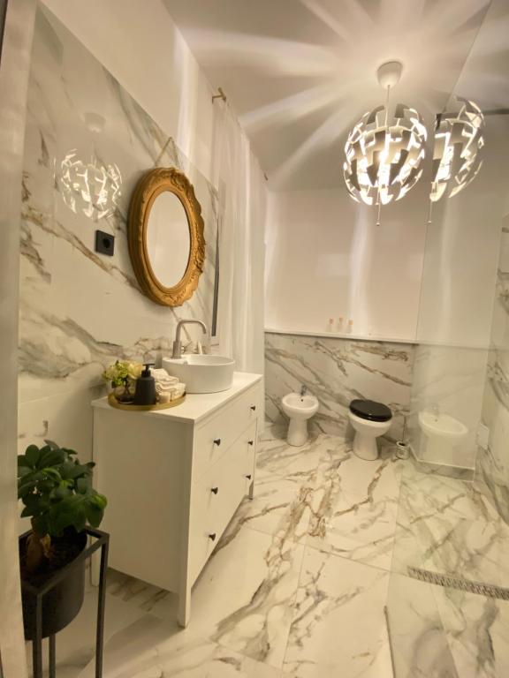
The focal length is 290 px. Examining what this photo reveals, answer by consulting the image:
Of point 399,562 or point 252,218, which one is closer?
point 399,562

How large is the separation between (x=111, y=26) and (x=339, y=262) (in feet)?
7.93

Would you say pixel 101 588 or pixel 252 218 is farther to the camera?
pixel 252 218

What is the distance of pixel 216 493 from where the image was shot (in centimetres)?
128

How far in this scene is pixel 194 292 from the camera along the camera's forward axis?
6.08 ft

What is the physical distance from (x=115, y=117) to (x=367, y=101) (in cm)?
159

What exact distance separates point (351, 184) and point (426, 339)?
1267mm

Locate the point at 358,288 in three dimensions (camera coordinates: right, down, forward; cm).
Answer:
(107, -52, 298)

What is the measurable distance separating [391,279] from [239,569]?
106 inches

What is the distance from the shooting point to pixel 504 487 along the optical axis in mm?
1579

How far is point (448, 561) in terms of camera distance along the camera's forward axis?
1.33 m

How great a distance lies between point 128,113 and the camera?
4.08 ft

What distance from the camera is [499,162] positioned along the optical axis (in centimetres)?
141

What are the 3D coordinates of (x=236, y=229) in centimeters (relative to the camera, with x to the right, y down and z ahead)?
(-13, -81, 213)

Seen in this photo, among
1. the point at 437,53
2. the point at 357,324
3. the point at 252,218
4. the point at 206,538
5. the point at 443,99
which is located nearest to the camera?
the point at 206,538

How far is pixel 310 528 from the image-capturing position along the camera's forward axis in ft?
5.49

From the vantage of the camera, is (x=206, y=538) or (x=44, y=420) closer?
(x=44, y=420)

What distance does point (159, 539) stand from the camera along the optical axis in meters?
1.14

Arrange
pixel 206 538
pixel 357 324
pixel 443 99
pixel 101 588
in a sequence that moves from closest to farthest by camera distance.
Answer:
1. pixel 101 588
2. pixel 206 538
3. pixel 443 99
4. pixel 357 324

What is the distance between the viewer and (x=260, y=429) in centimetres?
274

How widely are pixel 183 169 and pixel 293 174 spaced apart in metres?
1.50

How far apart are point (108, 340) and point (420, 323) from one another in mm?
2219

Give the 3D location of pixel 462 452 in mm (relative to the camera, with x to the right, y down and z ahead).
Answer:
(1370, 748, 1901)
